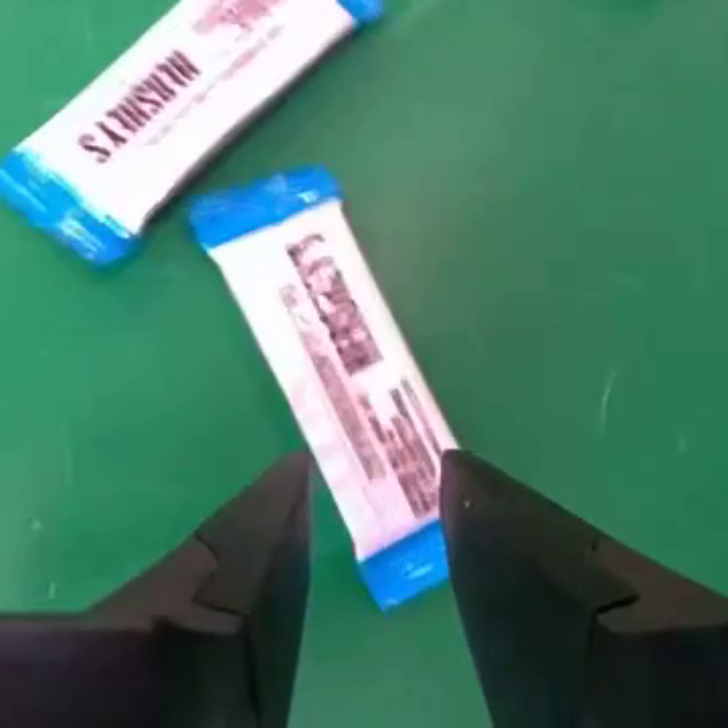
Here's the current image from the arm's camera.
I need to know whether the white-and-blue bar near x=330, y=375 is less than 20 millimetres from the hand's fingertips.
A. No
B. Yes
A
